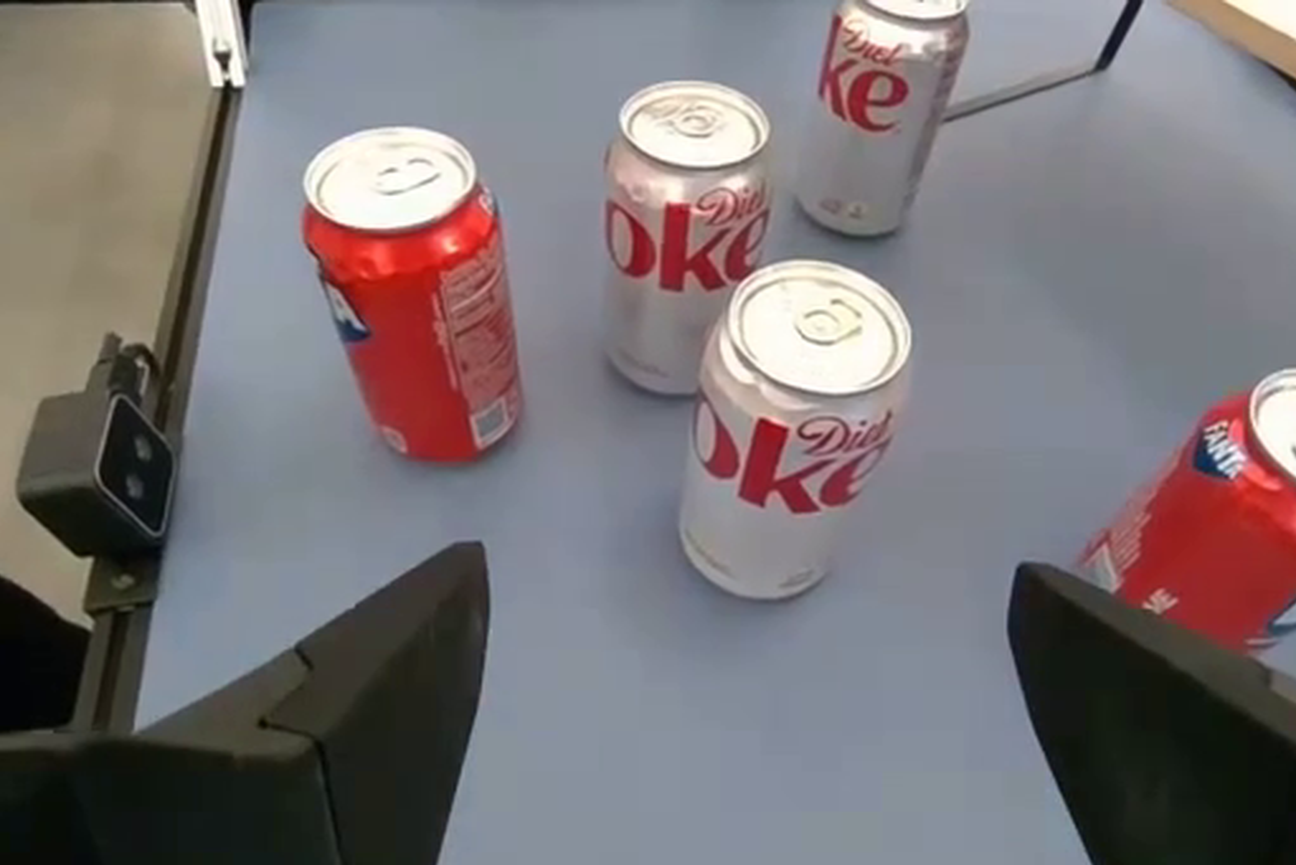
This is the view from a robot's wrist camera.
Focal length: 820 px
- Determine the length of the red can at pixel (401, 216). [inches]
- Estimated 4.9 in.
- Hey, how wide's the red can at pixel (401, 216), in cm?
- That'd be about 6.1 cm.
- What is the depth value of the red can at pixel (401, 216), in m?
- 0.256 m, roughly.
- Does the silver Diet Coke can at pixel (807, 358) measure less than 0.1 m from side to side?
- Yes.
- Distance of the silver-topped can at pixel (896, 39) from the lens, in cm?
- Close to 36.7 cm.
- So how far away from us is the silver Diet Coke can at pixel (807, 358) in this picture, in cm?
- I'd estimate 23.4 cm.
